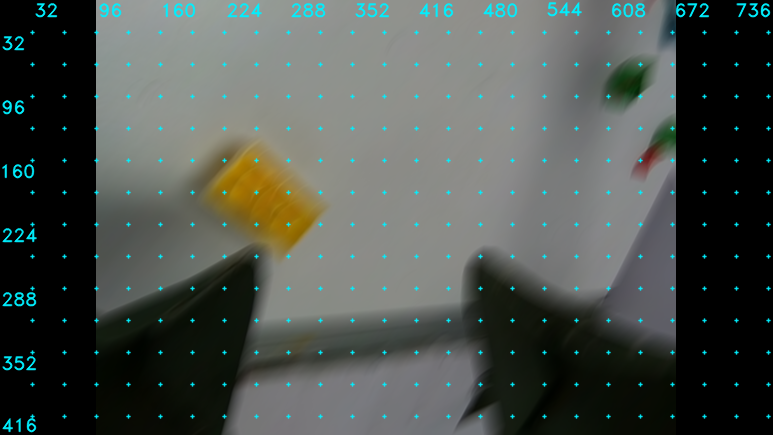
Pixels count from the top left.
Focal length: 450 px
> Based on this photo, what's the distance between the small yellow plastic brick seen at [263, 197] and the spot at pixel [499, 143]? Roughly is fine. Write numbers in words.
two hundred twenty-seven millimetres
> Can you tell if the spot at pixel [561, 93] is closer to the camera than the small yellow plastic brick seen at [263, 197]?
no
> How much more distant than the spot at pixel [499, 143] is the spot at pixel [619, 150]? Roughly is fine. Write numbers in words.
one hundred sixty-eight millimetres
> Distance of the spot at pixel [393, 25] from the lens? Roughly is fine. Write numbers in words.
two hundred sixty-three millimetres
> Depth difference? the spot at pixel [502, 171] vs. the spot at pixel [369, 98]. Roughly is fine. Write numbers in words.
one hundred twenty-eight millimetres
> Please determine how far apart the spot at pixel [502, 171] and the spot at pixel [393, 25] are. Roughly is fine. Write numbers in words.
one hundred eighty-seven millimetres
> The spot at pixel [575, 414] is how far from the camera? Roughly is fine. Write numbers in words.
sixty-eight millimetres
